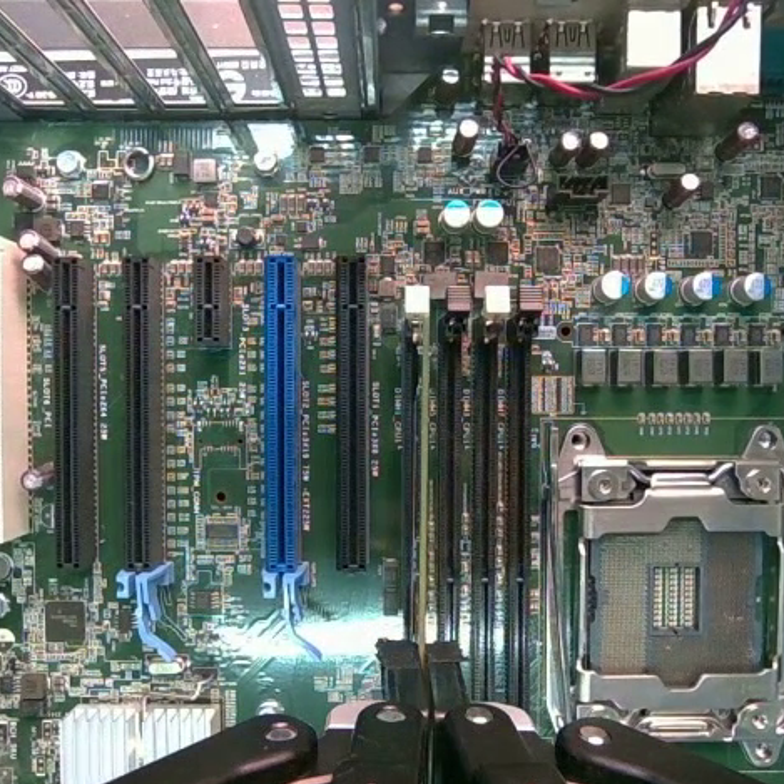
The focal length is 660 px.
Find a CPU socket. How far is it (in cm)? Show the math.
Position in the image: (682, 639)
Edge pixels: (682, 460), (682, 739)
Size in the image = 739 - 460 = 279 px
True size ~ 8.3 cm
Depth = focal length * true size / size in the image = 660 * 8.3 / 279 = 19.6 cm
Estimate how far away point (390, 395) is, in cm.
19.8
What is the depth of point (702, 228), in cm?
19.7
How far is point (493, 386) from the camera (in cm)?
19.6
